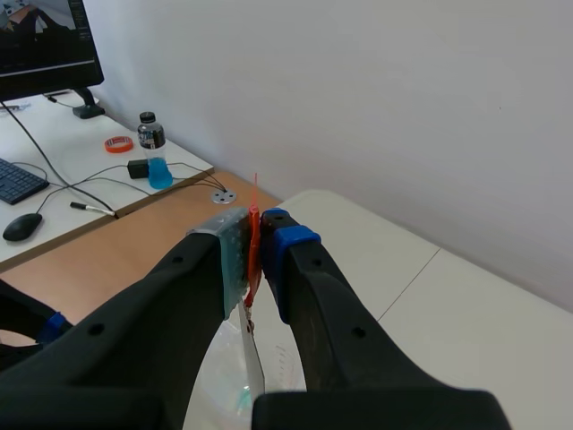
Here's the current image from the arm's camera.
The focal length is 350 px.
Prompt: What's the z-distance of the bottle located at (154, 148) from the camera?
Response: I'd say 39.0 in.

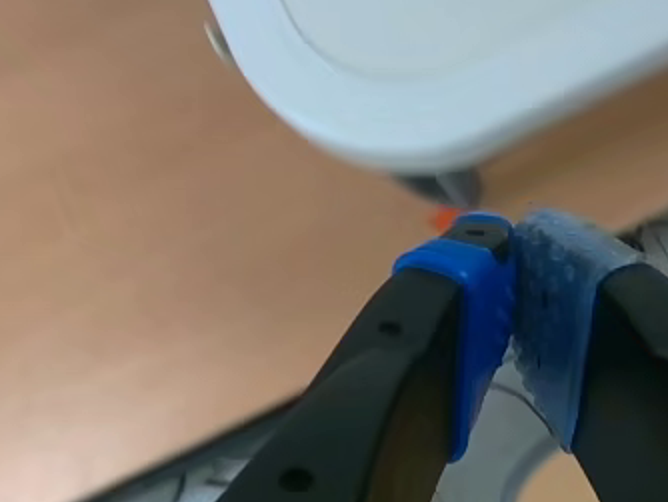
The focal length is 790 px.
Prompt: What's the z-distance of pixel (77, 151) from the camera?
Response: I'd say 20.8 in.

